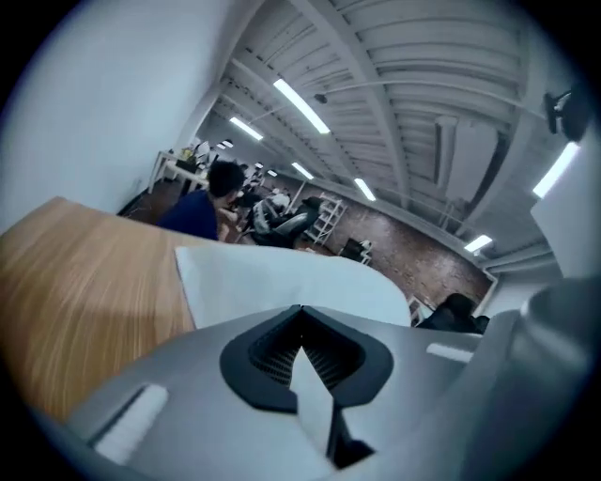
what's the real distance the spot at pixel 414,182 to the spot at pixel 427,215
1.49 metres
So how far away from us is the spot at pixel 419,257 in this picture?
3.61 metres
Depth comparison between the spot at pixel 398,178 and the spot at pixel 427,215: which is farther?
the spot at pixel 427,215
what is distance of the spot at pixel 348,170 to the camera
4.07 metres
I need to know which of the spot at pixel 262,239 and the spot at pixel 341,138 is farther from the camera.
the spot at pixel 341,138
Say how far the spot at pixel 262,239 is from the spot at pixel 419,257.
4.64 metres
